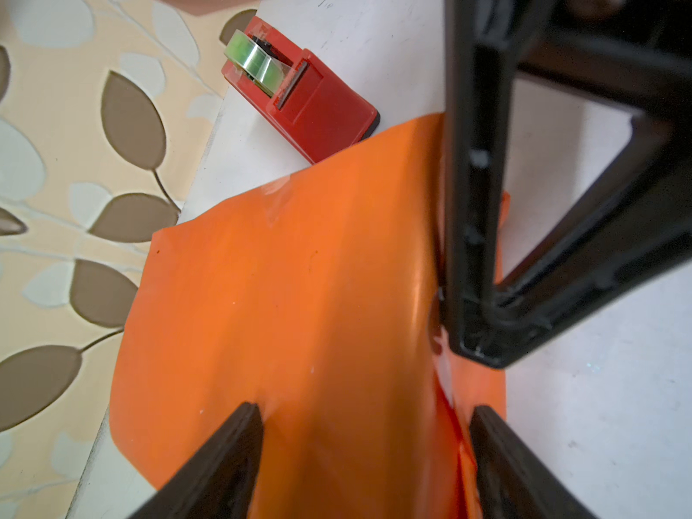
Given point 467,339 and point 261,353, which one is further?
point 261,353

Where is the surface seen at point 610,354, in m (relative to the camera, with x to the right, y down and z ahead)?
(0.100, 0.034, 0.102)

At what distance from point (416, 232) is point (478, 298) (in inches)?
0.94

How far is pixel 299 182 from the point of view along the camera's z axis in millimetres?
130

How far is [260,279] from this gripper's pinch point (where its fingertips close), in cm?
6.9

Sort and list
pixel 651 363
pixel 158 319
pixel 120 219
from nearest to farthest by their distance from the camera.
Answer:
pixel 651 363, pixel 158 319, pixel 120 219

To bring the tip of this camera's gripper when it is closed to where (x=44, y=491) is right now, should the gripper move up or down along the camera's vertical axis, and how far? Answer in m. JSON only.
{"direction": "down", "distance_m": 0.222}

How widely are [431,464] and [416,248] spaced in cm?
5.1

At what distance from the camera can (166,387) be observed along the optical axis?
0.157 meters

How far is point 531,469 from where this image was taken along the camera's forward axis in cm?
6.3

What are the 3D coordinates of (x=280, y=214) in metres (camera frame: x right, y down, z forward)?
(-0.029, -0.019, 0.132)

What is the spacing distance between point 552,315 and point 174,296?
0.189 metres

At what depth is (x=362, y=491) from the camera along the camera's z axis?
7.4cm

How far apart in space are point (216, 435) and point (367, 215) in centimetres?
7.4

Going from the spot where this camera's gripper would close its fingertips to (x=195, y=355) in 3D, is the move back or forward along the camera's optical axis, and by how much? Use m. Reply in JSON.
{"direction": "forward", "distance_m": 0.050}

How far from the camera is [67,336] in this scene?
0.397 meters

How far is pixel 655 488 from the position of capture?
8.6 cm

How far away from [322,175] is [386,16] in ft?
0.743

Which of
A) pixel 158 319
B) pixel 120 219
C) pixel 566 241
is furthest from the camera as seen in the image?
pixel 120 219

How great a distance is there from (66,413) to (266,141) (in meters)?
0.418

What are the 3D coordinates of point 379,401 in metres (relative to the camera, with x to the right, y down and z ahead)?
(0.009, 0.035, 0.075)

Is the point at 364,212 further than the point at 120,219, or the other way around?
the point at 120,219

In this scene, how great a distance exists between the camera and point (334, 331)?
0.091 metres

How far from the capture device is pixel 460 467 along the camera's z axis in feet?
0.243

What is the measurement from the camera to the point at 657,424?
0.293 ft

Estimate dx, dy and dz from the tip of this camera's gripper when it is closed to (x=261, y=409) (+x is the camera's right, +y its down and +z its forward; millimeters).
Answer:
(-35, -3, 8)

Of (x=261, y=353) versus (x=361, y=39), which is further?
(x=361, y=39)
